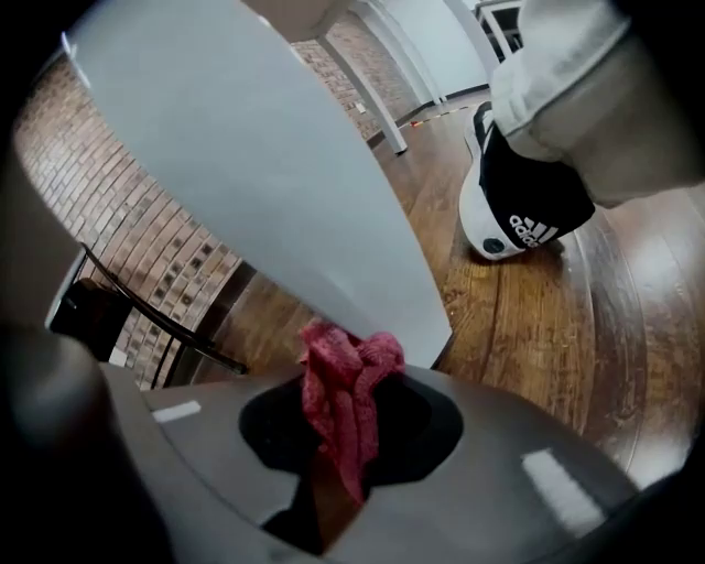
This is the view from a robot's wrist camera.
In this picture, how far from the camera is the surface at <457, 194>?
27.6 cm
How far into the scene is the surface at <396, 152>, counting from the camera?
71.8 cm
depth of the surface at <296, 337>
28.5 cm
What's the distance to the surface at <419, 142> from the camera position?
66.2 cm
